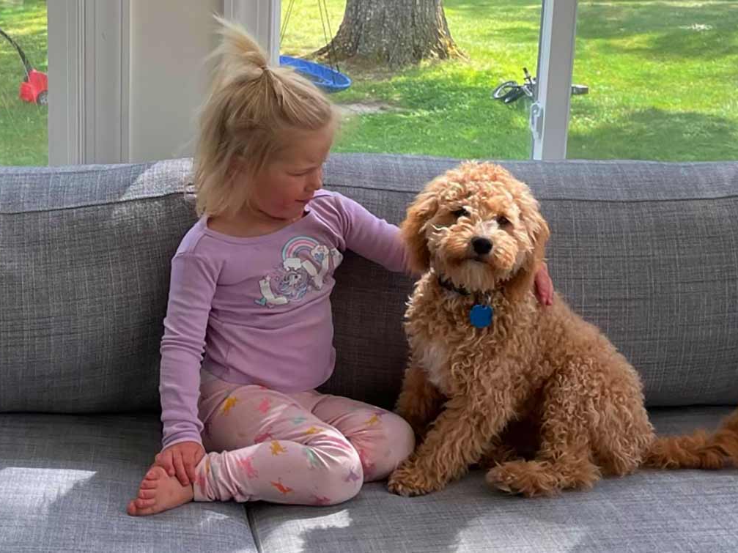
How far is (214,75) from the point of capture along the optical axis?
86.6 inches

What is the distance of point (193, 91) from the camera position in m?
2.34

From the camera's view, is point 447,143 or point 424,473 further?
point 447,143

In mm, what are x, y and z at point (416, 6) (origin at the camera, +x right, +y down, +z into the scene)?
(105, -595, 2459)

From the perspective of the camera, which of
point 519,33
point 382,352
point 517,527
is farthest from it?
point 519,33

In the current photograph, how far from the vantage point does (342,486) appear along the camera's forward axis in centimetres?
172

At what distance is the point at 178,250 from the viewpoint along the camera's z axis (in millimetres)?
1901

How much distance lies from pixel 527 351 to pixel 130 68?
1.05m

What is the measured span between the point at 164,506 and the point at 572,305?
0.84 m

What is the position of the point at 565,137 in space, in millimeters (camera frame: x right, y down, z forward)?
(448, -318, 2563)

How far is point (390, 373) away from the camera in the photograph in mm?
2043

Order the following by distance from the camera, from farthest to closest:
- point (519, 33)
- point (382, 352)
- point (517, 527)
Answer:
point (519, 33) > point (382, 352) > point (517, 527)

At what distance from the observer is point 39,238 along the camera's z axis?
1.92 metres

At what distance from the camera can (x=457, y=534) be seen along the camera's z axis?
1.63 m

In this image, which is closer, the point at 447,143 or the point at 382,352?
the point at 382,352

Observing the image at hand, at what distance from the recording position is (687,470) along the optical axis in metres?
1.89

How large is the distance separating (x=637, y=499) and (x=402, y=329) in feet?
1.69

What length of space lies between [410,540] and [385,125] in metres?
1.17

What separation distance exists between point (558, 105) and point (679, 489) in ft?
3.39

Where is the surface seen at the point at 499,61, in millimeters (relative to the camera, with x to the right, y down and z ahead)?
(293, -482, 2514)

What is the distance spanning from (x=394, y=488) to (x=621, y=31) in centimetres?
127

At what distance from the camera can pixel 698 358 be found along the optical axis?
6.88 ft

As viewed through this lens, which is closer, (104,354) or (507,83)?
(104,354)
